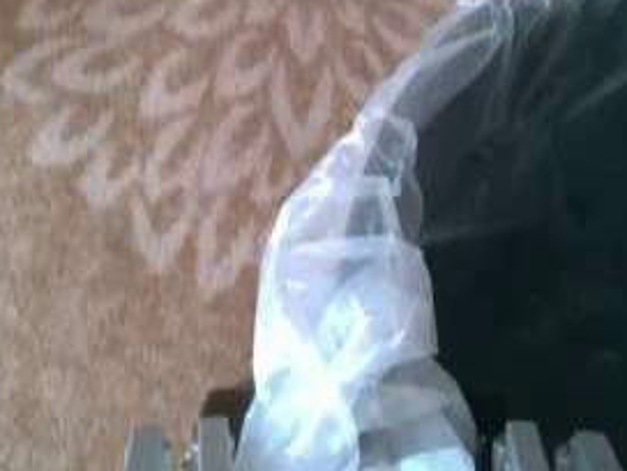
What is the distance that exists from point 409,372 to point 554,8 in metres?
0.09

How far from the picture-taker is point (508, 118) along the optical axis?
22.4 cm

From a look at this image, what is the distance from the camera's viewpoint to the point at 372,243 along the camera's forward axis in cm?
17.9

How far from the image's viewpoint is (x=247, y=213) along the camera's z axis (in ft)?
1.65

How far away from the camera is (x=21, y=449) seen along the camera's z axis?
434 millimetres

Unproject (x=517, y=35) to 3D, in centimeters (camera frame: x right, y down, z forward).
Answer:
(5.7, -4.2, 20.4)

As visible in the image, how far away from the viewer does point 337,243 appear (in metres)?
0.18

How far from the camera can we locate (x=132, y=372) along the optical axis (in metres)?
0.46

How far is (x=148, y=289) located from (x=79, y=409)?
0.224 ft

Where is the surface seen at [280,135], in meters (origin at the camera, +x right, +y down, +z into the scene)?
(-0.023, -0.054, 0.528)

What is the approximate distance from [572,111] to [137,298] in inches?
12.32

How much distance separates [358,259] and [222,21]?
1.357 ft

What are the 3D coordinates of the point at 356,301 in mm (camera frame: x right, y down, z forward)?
(10, 11, 174)

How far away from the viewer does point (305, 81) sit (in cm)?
54.7

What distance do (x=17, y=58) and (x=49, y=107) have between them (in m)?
0.04

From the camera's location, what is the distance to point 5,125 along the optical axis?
0.52 meters

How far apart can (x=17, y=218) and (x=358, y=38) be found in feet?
0.86

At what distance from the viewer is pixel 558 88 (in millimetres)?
226
